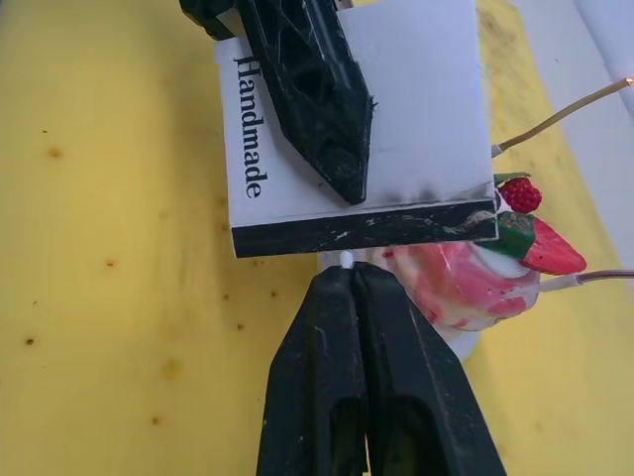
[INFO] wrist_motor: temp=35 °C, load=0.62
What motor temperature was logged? The logged motor temperature was 35 °C.
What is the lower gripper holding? It is holding a small thing with a white tip, which looks like a match.
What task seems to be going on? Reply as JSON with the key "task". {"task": "striking a match on a matchbox"}
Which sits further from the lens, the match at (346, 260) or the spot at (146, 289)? spot at (146, 289)
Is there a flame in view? No, no flame is visible.
